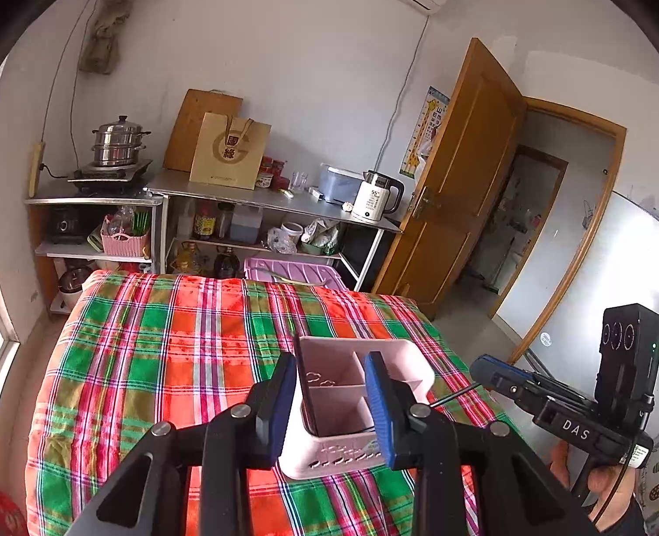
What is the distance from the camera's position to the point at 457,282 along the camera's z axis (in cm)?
330.5

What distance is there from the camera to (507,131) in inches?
53.13

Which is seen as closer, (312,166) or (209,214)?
(209,214)

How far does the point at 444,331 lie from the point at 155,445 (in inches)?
92.25

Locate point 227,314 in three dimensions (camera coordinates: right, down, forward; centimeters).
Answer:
(-18.1, 7.9, 44.5)

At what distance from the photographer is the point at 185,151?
1.150 m

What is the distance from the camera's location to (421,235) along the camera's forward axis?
1.478 metres

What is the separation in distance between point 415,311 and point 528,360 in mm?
693

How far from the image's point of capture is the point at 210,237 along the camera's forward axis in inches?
53.51

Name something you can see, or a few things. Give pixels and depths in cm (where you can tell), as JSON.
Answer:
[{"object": "checked tablecloth", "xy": [161, 356], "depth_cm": 31.6}, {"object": "pink caddy", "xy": [362, 404]}]

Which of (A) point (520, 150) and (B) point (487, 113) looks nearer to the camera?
(B) point (487, 113)

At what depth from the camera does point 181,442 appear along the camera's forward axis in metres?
0.064

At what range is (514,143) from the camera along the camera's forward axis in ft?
4.727

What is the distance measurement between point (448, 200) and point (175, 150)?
4.971 feet

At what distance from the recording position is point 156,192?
0.878 meters

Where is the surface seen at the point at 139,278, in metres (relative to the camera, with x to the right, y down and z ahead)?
(-0.371, 0.013, 0.432)

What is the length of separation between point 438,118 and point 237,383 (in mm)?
1956
